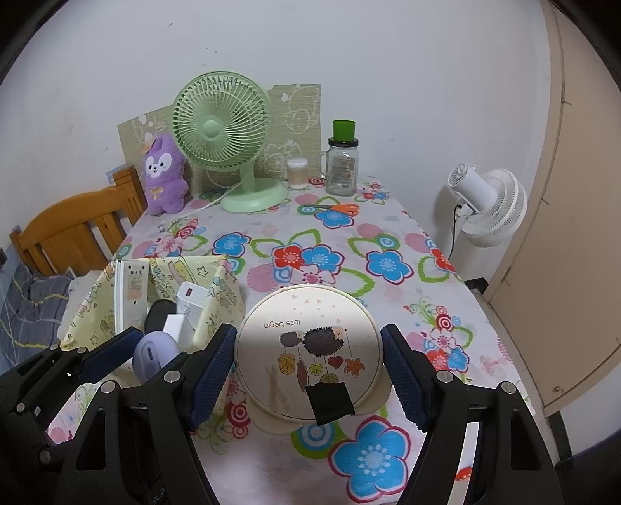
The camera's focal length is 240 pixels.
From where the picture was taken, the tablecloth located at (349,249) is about 41.6 cm away.
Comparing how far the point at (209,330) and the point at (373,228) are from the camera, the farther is the point at (373,228).
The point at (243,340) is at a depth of 11.4 cm.
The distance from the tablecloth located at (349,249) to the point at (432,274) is 15.3 cm.
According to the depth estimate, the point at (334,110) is 55.4 cm from the camera.
